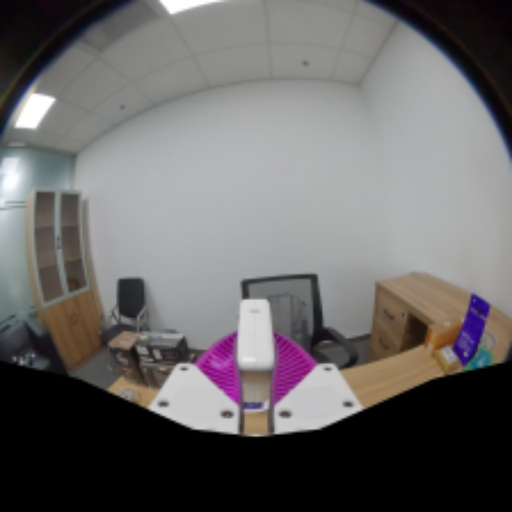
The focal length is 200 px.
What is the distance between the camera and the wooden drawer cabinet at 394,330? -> about 86.1 cm
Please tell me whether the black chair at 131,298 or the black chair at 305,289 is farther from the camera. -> the black chair at 131,298
